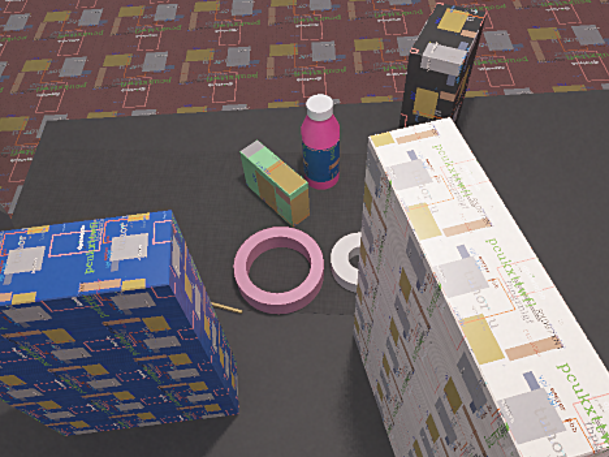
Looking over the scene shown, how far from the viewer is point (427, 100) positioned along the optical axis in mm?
625

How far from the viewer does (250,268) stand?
628mm

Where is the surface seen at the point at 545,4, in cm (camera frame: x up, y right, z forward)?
(94.9, 102.1, 224.8)

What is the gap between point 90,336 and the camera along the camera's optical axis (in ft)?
1.140

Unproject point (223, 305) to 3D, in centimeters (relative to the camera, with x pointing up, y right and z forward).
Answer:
(-8.8, -9.4, 59.9)

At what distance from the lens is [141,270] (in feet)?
1.017

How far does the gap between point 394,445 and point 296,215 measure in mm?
283

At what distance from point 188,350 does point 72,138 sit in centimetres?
51.6

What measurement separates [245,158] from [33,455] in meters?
0.394

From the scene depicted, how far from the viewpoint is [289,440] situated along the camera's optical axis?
20.30 inches

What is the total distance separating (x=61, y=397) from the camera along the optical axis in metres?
0.436

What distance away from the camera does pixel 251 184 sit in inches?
26.92

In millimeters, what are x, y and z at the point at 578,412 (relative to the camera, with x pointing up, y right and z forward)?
(-78, 116, 226)

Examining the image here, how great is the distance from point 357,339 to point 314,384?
0.065 metres

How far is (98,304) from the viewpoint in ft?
1.026

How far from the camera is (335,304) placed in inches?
23.51

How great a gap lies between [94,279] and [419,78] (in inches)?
17.42

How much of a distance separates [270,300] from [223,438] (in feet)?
0.487
